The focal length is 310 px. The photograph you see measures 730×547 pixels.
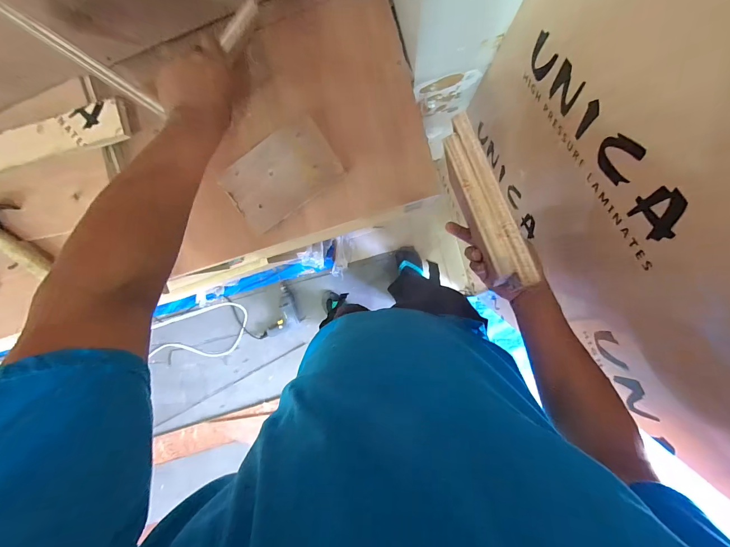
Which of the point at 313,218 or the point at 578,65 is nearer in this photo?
the point at 578,65

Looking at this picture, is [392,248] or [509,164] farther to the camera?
[392,248]

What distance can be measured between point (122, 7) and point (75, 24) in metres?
0.077

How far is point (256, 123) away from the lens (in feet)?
1.844

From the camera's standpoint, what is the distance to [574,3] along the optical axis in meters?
0.329

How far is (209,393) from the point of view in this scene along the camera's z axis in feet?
5.337

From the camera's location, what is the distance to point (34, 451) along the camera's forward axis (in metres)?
0.168

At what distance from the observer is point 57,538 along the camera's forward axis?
150 mm

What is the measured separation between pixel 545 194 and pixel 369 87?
34.5 centimetres

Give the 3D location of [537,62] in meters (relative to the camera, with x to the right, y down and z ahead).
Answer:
(0.229, -0.279, 0.412)

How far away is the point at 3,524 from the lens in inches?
5.68

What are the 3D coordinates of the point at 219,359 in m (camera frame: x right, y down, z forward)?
(-0.735, 0.433, 1.568)

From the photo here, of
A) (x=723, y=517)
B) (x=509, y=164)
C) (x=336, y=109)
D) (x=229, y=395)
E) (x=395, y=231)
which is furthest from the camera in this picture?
(x=229, y=395)

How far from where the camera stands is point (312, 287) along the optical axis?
4.759 ft

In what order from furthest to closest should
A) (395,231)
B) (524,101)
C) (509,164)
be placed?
(395,231) → (509,164) → (524,101)

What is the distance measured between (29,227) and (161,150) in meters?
0.520

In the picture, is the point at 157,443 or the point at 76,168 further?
the point at 157,443

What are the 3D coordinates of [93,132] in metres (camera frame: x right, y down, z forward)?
(-0.467, -0.243, 0.534)

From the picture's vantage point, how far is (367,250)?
4.637ft

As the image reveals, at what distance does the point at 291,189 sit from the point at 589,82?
0.440 m

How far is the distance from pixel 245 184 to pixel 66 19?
12.72 inches

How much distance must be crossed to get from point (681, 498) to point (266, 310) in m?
1.410

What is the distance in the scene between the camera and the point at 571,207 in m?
0.424
